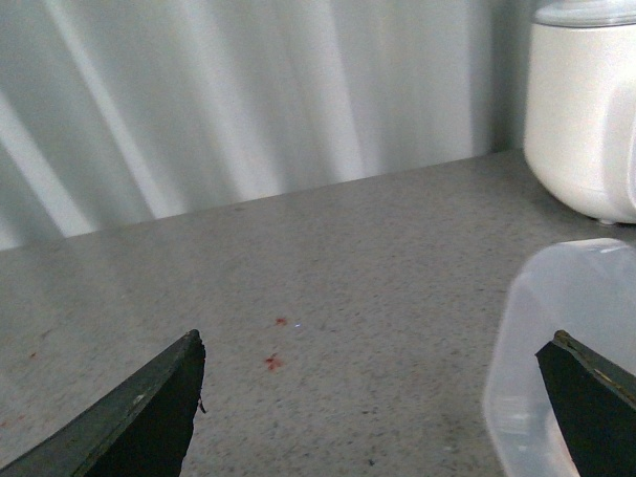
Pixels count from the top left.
To be level with the white kitchen appliance at [597, 131], the gripper must still advance twenty-five centimetres.
